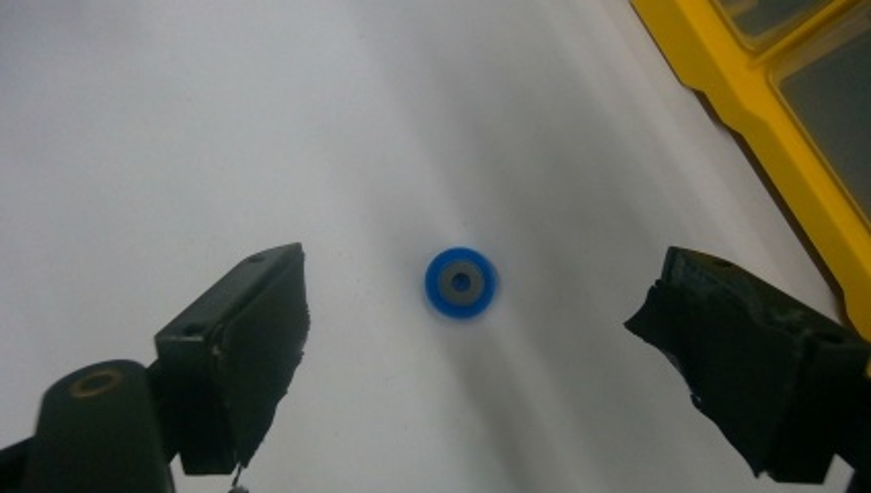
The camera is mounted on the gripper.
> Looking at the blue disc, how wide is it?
Around 29 mm, I'd say.
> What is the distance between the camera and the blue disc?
186 mm or so.
